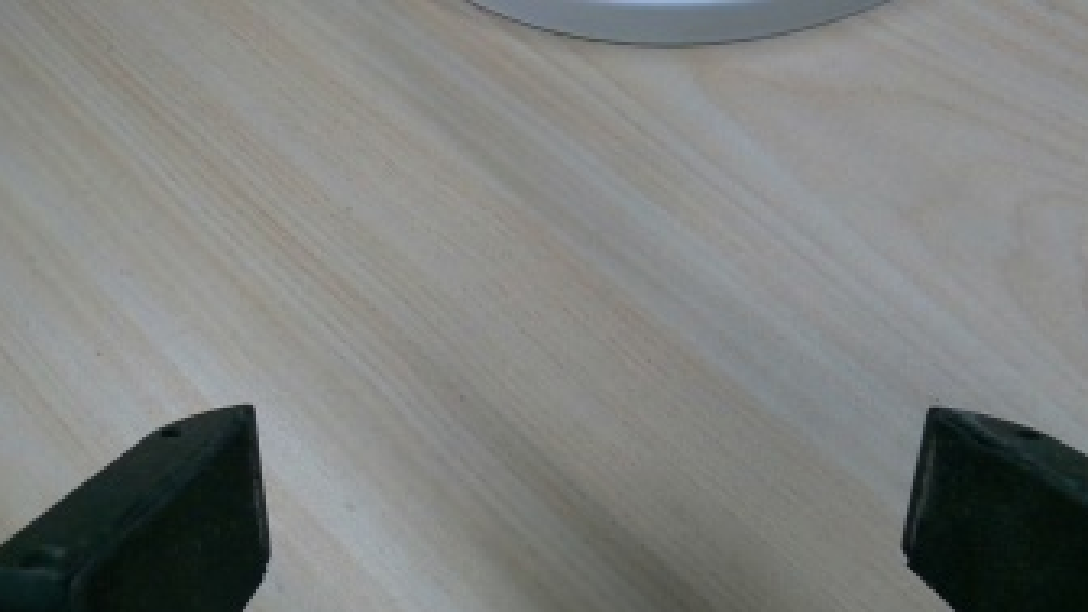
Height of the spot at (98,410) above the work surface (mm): 0
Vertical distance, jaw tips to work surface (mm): 36
